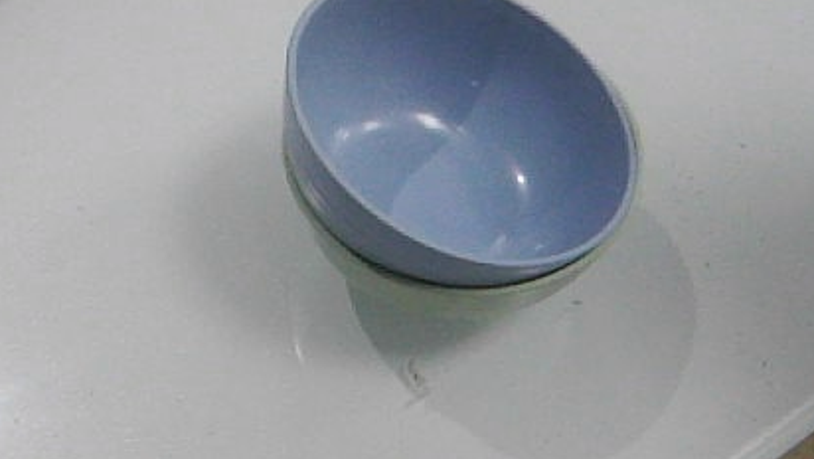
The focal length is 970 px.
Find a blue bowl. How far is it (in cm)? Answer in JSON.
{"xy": [459, 147], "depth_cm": 41.2}
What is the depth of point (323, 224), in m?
0.338
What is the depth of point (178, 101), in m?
0.442
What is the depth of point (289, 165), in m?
0.345
